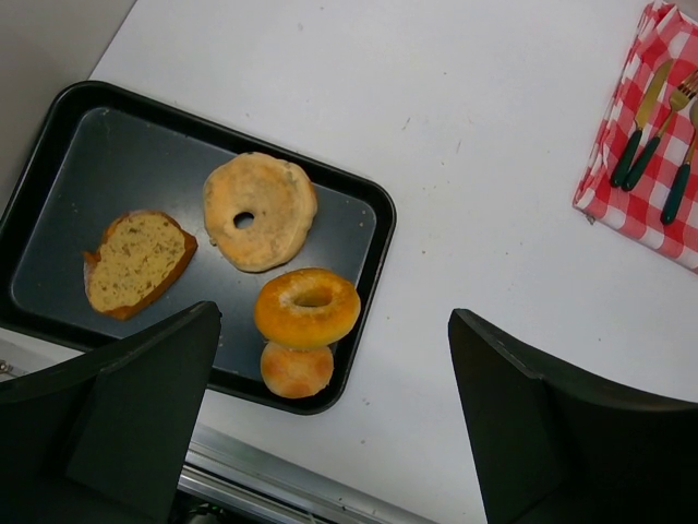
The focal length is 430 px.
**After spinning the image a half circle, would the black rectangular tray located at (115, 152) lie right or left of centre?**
right

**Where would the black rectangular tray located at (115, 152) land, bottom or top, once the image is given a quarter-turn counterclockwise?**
bottom

